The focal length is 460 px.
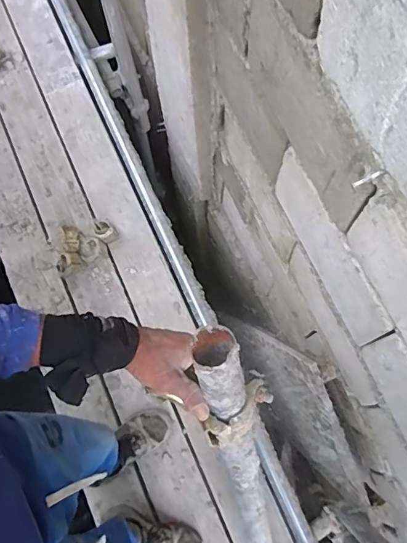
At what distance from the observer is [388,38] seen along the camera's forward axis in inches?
19.23

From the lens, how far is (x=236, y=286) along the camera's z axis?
1971mm

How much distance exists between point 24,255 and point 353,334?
3.344 ft

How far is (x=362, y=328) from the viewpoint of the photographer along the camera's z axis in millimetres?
886

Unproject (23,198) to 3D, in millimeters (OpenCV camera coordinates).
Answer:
(-583, -236, 1502)

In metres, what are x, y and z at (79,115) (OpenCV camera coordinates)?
(-0.422, -0.530, 1.582)

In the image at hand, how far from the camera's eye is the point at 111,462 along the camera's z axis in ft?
3.070

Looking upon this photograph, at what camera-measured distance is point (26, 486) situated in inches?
20.43

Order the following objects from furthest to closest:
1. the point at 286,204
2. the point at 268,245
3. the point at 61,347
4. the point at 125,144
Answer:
the point at 125,144, the point at 268,245, the point at 286,204, the point at 61,347

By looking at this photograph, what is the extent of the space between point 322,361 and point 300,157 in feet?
1.829

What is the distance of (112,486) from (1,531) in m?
0.963

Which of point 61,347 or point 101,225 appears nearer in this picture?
point 61,347

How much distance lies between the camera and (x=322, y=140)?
729 millimetres

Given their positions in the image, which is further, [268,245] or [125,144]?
[125,144]

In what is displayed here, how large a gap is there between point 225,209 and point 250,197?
0.475 m

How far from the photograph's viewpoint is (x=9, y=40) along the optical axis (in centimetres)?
162.4

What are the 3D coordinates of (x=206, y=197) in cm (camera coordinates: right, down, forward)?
(1.2, -29.1, 180.6)

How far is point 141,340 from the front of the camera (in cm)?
49.2

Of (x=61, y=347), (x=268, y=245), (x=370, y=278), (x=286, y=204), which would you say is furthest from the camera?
(x=268, y=245)

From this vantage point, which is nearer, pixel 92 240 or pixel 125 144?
pixel 92 240

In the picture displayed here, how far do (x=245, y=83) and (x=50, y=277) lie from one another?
827 mm

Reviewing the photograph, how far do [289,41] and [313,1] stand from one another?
10.4 centimetres

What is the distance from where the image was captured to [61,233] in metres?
1.448
